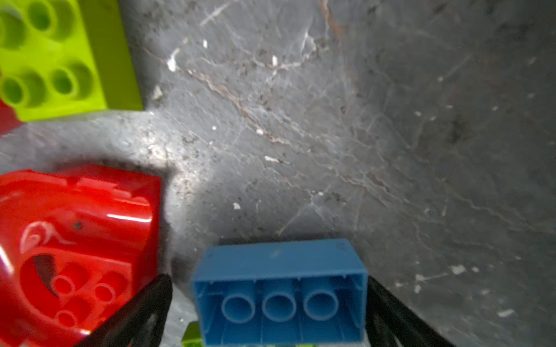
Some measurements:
To reach the blue brick at pixel (281, 293), the lime green brick at pixel (66, 68) would have to move horizontally in the image, toward the right.
The blue brick at pixel (281, 293) is the target; the vertical direction the lime green brick at pixel (66, 68) needs to travel in the image is down.
